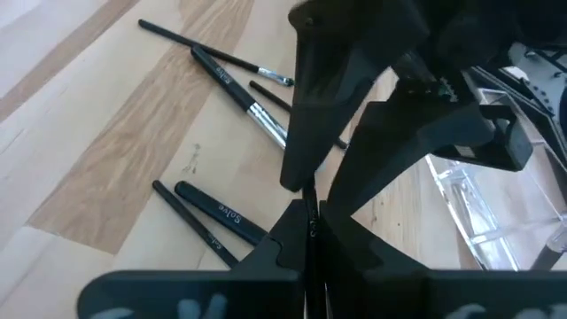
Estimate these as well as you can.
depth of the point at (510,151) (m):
0.142
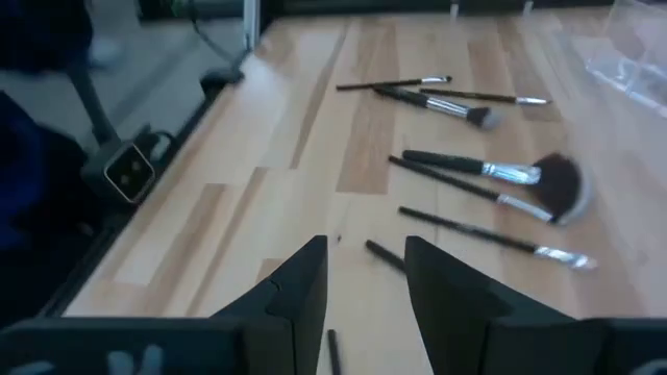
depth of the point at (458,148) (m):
0.329
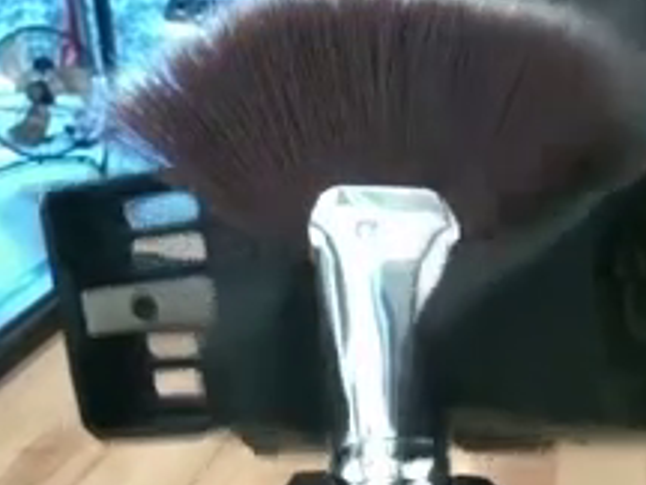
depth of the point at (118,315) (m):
0.199
